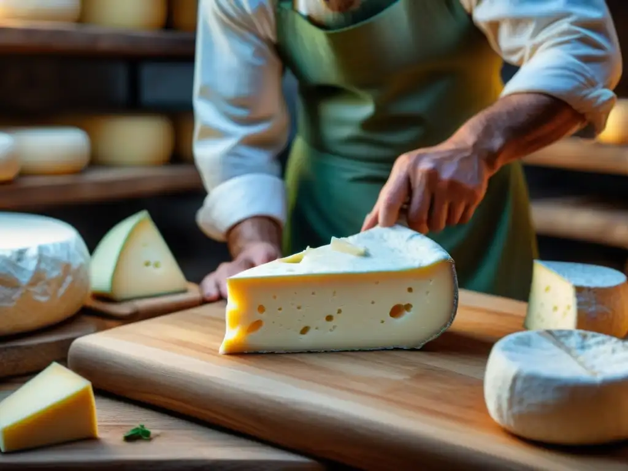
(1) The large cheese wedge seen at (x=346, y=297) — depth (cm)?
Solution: ~133 cm.
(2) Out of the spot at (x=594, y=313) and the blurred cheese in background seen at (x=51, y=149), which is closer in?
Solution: The spot at (x=594, y=313).
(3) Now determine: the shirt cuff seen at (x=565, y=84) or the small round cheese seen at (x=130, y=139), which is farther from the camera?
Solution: The small round cheese.
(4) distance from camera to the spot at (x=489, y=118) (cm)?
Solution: ~140 cm.
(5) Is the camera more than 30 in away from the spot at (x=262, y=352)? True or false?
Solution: True.
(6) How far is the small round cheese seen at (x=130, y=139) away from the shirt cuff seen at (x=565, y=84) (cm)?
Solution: ~99 cm.
